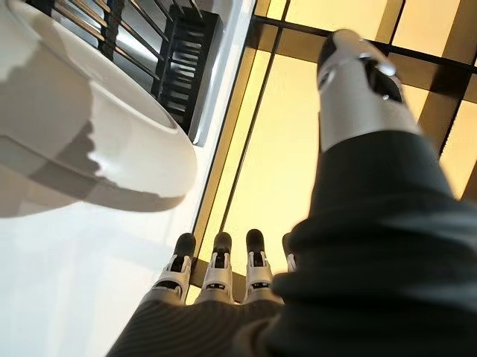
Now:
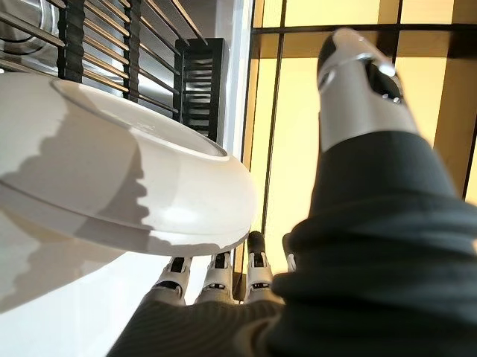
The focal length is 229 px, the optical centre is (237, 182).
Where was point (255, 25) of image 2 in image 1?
[257, 12]
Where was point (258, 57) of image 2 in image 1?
[255, 47]
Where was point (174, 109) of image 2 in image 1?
[155, 75]
